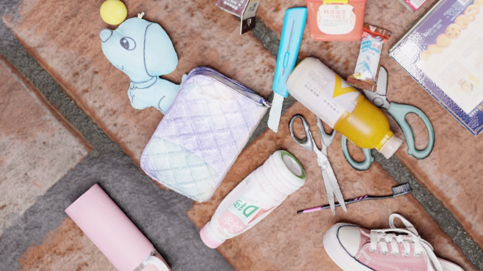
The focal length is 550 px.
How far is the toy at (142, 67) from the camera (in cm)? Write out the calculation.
Endpoints: (120, 24), (167, 110)
Actual size ≈ 15.4 cm
Size in the image = sqrt((167 - 120)^2 + (110 - 24)^2) = 98 px
Depth = focal length * actual size / size in the image = 550 * 15.4 / 98 = 86.4 cm
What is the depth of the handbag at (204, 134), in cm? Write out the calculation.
Endpoints: (234, 80), (166, 187)
Actual size ≈ 19.8 cm
Size in the image = sqrt((234 - 166)^2 + (187 - 80)^2) = 127 px
Depth = focal length * actual size / size in the image = 550 * 19.8 / 127 = 85.7 cm
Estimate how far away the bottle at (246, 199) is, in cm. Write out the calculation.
Endpoints: (205, 244), (299, 161)
Actual size ≈ 20.0 cm
Size in the image = sqrt((299 - 205)^2 + (244 - 161)^2) = 125 px
Depth = focal length * actual size / size in the image = 550 * 20.0 / 125 = 88.0 cm
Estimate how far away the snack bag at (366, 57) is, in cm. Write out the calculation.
Endpoints: (379, 26), (360, 88)
Actual size ≈ 9.6 cm
Size in the image = sqrt((379 - 360)^2 + (88 - 26)^2) = 65 px
Depth = focal length * actual size / size in the image = 550 * 9.6 / 65 = 81.2 cm
